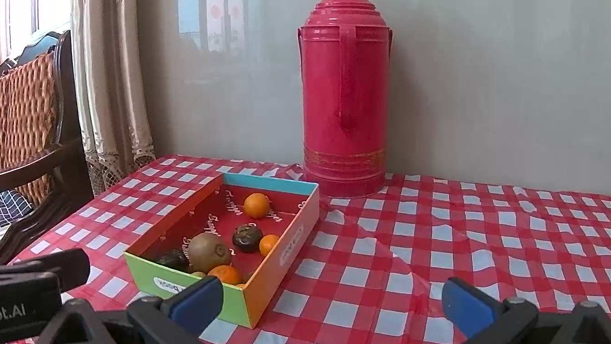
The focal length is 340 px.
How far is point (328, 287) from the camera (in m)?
0.397
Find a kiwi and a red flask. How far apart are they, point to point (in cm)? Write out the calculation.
Kiwi: pixel (206, 249), depth ~ 37.1 cm
Red flask: pixel (346, 39), depth ~ 44.0 cm
Offset in the image plane ~ 32.6 cm
Depth offset = 44.0 - 37.1 = 6.9 cm
Distance = sqrt(offset in the image plane**2 + depth offset**2) = sqrt(32.6**2 + 6.9**2) = 33.3 cm
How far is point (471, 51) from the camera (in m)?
0.570
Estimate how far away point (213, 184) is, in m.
0.525
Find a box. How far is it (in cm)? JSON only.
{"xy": [214, 207], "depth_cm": 53.0}
